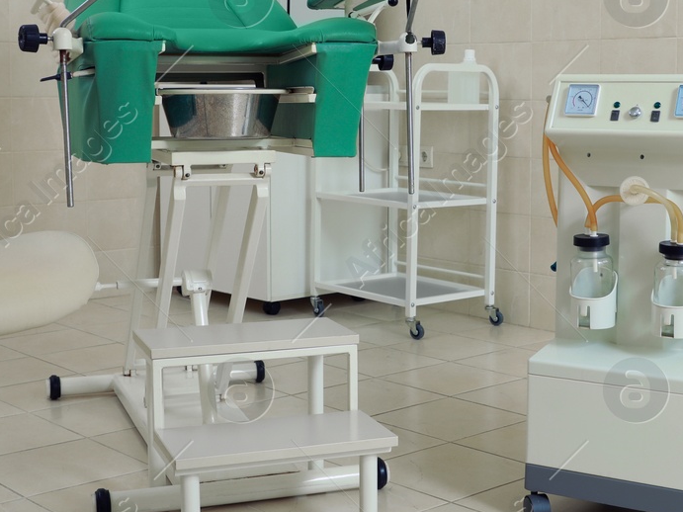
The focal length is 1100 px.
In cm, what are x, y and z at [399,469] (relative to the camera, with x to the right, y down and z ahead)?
(14, 51, 268)

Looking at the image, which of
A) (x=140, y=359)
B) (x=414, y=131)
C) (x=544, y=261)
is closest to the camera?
(x=414, y=131)

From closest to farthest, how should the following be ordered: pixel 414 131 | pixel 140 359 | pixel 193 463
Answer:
pixel 193 463 → pixel 414 131 → pixel 140 359

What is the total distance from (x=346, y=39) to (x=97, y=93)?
21.2 inches

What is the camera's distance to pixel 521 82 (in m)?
4.10

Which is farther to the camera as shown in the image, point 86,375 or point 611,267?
point 86,375

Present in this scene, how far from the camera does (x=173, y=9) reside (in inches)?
108

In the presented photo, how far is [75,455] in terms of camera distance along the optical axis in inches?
112

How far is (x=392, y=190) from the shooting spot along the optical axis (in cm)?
440

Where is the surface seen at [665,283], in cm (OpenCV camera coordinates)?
(66, 6, 220)

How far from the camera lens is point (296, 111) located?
2653 millimetres

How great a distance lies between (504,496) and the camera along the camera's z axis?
249cm

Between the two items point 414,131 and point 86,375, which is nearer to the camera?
point 414,131

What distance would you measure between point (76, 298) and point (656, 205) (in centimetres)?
122

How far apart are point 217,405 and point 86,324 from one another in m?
1.64

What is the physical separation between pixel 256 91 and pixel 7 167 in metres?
2.34

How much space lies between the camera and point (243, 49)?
244cm

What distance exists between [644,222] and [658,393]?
0.38 meters

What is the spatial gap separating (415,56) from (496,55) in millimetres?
476

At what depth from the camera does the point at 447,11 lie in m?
4.37

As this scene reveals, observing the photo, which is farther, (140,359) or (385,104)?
(385,104)

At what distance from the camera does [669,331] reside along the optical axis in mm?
2181

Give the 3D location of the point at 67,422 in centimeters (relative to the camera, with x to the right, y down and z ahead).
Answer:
(-74, 45, 311)
